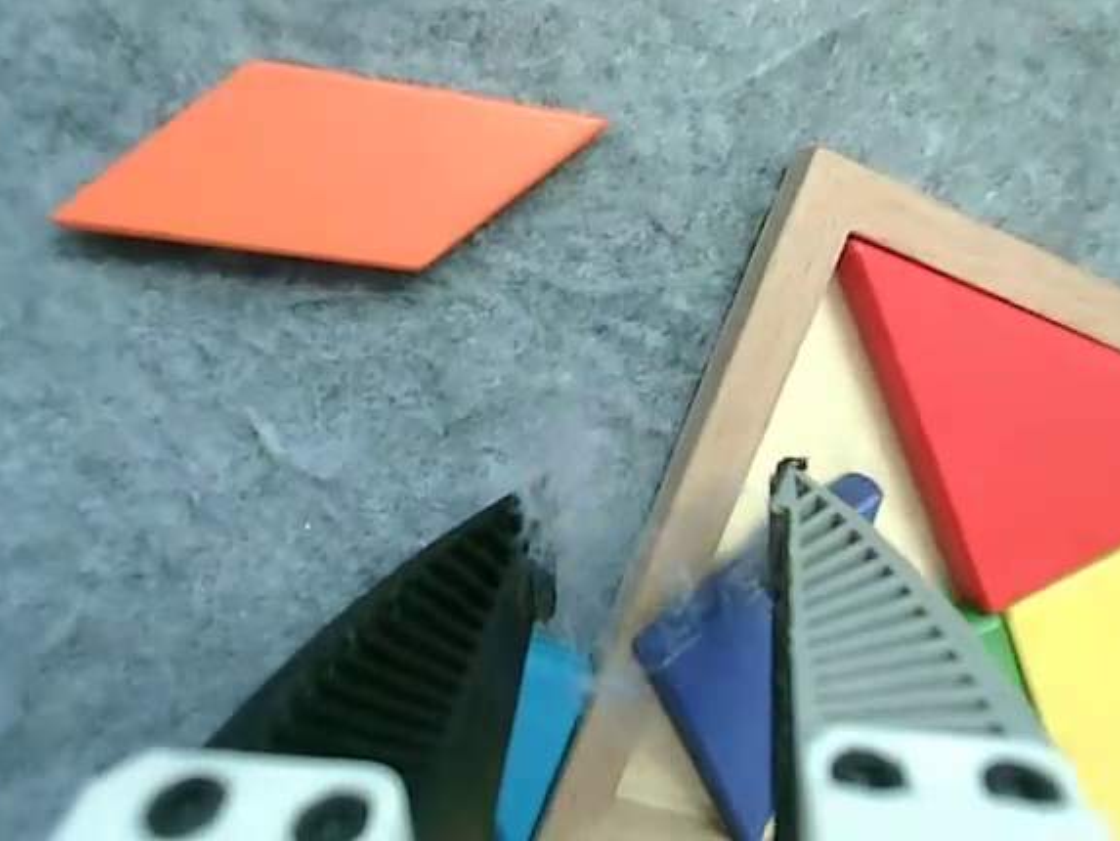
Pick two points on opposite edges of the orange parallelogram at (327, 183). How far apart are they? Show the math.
Real size ≈ 2.5 cm
Edges: (318, 259), (341, 73)
Size in pixels = sqrt((341 - 318)^2 + (259 - 73)^2) = 187 px
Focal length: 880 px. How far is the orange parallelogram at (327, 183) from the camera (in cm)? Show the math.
Depth = focal length * real size / size in pixels = 880 * 2.5 / 187 = 11.8 cm
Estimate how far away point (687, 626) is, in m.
0.137
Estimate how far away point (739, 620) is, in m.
0.138
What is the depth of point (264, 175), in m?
0.120
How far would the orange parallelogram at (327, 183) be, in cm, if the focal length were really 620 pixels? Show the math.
Depth = focal length * real size / size in pixels = 620 * 2.5 / 187 = 8.3 cm
